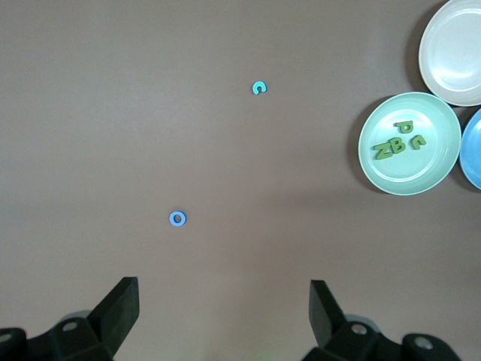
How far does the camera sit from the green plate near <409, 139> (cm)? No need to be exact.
I'd say 57 cm.
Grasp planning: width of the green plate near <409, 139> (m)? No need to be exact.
Best guess: 0.20 m.
